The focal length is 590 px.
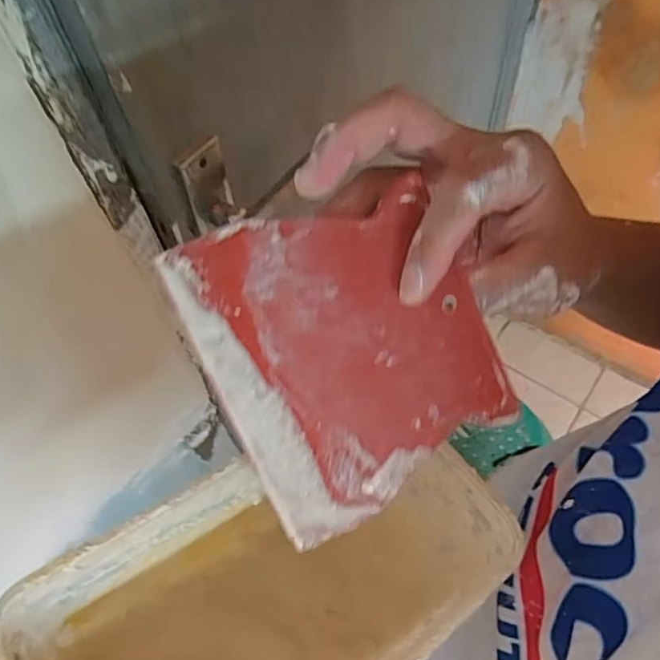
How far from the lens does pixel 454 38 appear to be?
3.665ft

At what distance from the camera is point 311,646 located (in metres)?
0.31

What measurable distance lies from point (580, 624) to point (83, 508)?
2.080ft

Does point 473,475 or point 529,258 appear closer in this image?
point 529,258

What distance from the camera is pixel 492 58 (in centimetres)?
118.6

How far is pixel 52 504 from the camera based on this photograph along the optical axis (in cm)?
67.3

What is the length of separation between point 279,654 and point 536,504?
0.547ft

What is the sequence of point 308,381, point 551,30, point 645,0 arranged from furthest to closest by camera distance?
point 551,30, point 645,0, point 308,381

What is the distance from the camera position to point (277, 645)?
1.036 feet

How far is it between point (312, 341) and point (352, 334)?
0.051ft

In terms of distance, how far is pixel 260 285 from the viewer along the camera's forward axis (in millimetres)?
228

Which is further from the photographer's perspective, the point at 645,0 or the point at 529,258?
the point at 645,0

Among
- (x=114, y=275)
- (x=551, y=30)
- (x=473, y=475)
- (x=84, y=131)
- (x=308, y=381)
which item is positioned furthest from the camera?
(x=551, y=30)

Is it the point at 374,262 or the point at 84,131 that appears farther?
the point at 84,131

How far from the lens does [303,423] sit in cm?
22.8

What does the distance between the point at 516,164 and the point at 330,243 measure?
0.251 ft

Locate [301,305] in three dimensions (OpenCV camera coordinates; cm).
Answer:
(-1.0, -0.9, 22.8)

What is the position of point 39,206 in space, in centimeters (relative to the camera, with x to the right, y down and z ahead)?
(-21.9, -9.1, 47.5)

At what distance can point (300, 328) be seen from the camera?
0.23m

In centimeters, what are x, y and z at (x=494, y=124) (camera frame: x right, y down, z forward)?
(35.3, -42.9, 128.3)

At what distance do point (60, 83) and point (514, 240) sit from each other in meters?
0.36

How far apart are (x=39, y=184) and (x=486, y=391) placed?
0.39 meters

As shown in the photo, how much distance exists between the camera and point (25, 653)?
0.21 metres
